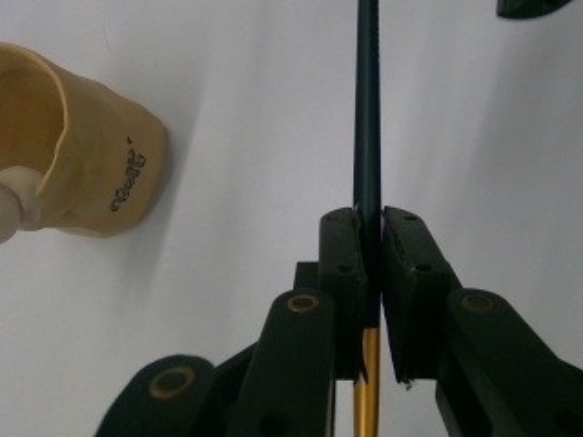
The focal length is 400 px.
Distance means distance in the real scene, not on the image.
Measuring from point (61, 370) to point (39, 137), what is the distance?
0.143 metres

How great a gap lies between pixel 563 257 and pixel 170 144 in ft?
0.750

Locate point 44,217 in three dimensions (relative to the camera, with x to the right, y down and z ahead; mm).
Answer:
(-104, 0, 177)

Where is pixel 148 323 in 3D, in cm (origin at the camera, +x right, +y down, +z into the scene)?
(-8.5, 6.3, 24.6)

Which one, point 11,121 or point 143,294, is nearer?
point 11,121

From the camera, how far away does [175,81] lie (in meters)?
0.238

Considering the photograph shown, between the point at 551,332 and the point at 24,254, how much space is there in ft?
1.031

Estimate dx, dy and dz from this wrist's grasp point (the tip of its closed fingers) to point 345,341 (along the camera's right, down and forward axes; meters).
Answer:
(-0.010, 0.016, -0.036)

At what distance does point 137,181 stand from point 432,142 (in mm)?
158

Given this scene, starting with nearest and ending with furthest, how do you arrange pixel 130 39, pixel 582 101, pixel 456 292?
pixel 456 292, pixel 582 101, pixel 130 39

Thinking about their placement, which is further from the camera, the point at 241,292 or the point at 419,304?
the point at 241,292

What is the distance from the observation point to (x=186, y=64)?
23.6 cm

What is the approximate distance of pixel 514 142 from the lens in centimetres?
19.9

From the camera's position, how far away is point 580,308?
19.5 centimetres

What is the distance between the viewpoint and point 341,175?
0.219 meters

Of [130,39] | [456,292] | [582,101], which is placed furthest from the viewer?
[130,39]

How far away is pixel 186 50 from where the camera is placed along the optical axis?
0.774 ft

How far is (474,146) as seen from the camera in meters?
0.204

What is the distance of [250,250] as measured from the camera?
23.1 cm

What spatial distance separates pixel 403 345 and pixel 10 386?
11.42 inches

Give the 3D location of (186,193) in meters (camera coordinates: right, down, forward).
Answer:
(-0.061, -0.014, 0.239)

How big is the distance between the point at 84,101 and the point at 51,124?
0.073m

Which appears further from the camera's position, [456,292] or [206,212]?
[206,212]

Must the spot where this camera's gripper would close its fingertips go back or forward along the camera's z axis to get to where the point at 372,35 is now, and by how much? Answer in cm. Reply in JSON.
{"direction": "back", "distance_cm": 2.2}

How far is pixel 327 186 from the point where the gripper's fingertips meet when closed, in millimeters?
112

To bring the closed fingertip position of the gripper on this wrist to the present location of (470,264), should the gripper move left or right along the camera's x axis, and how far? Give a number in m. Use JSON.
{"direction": "right", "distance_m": 0.077}

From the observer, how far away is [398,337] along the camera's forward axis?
0.078 metres
